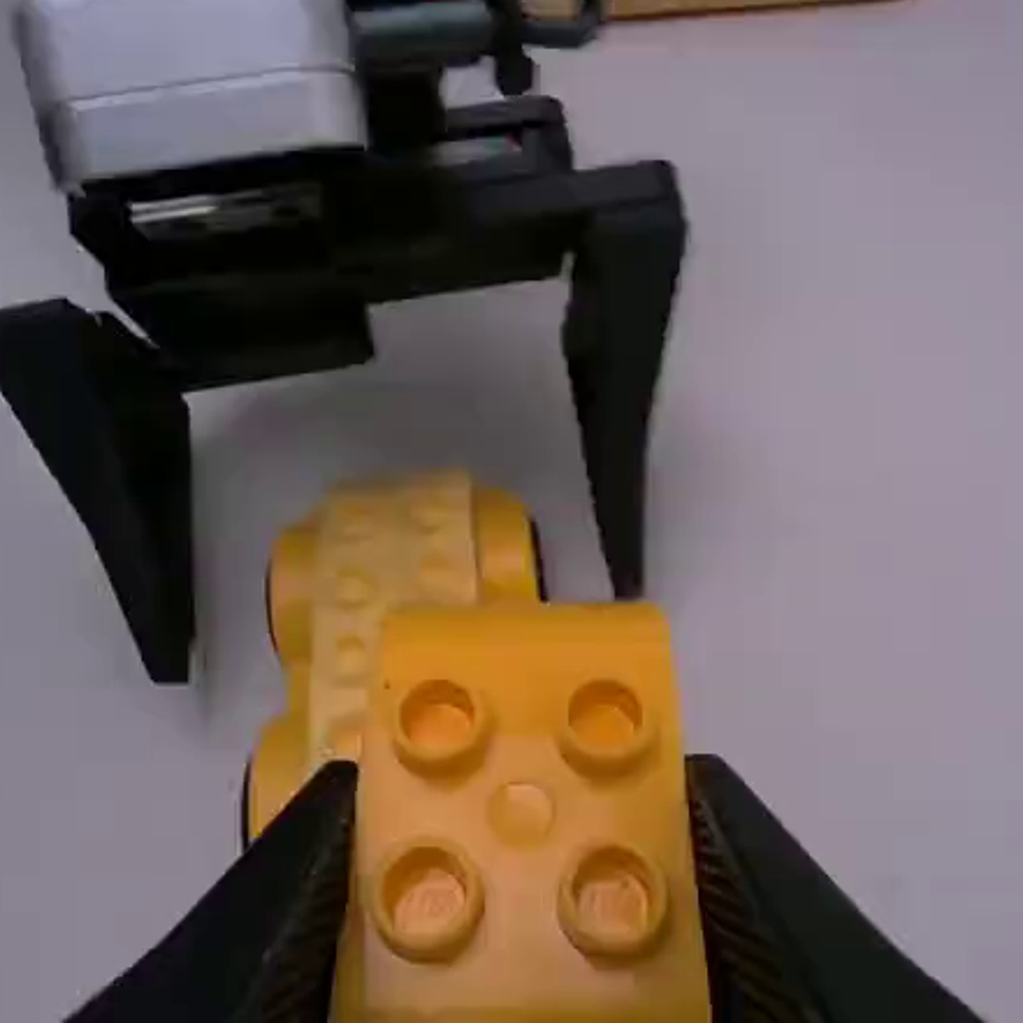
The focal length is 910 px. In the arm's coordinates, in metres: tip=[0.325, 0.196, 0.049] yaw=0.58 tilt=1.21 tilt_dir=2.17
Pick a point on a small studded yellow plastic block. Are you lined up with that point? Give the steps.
Small studded yellow plastic block: at (525, 889)
Spot straight below the gripper: (531, 810)
Offset right in the image: about 0.001 m
Offset up in the image: about -0.010 m
Image right, in the arm's axes = (cos(yaw), sin(yaw)) = (cos(0.58), sin(0.58)) = (0.836, 0.548)
Image up, in the arm's axes = (-sin(yaw), cos(yaw)) = (-0.548, 0.836)
Move = offset right * image right + offset up * image up = 0.001 * (0.836, 0.548) + (-0.010) * (-0.548, 0.836) = (0.006, -0.008) m
New position = tip + move = (0.325, 0.196) + (0.006, -0.008) = (0.331, 0.188) m
Distance to move = sqrt(0.006^2 + (-0.008)^2) = 0.010 m
Lined up (within 0.02 m)? 0.010 < 0.02, so yes
